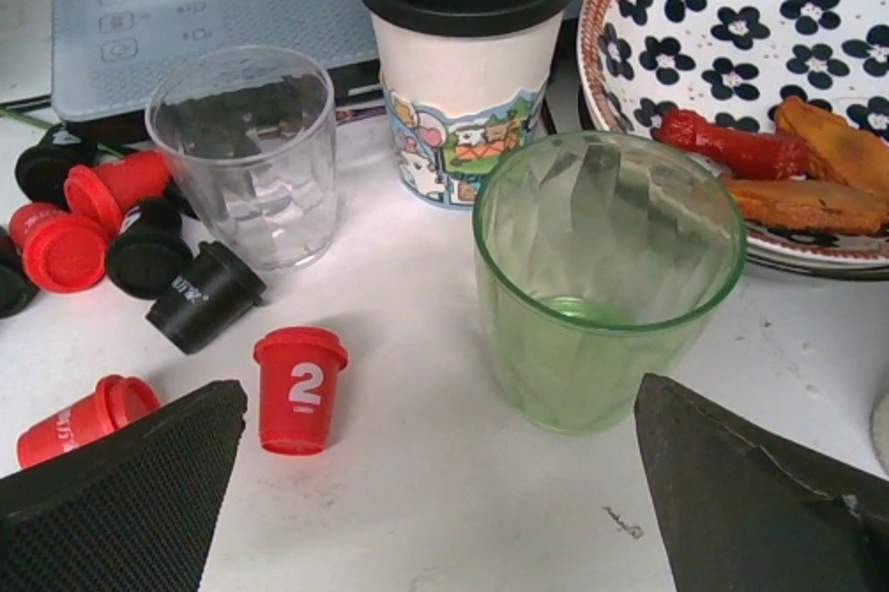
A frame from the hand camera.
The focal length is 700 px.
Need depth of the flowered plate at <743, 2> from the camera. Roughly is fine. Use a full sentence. Along the camera's viewing axis, the flowered plate at <743, 2> is 349 millimetres out.
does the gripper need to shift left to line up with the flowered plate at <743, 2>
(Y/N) N
